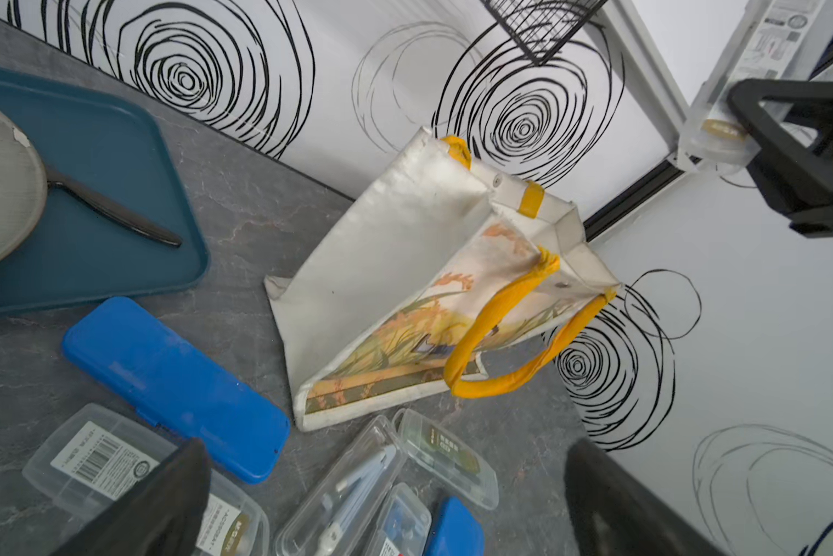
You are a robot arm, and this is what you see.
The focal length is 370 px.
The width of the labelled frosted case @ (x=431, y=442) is 4.6 cm.
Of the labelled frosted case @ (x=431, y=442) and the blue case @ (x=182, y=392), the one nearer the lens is the blue case.
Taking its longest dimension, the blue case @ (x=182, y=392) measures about 15.9 cm.
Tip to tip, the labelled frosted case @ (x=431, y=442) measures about 13.7 cm.
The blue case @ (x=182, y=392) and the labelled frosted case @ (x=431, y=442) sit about 23.8 cm from each other.
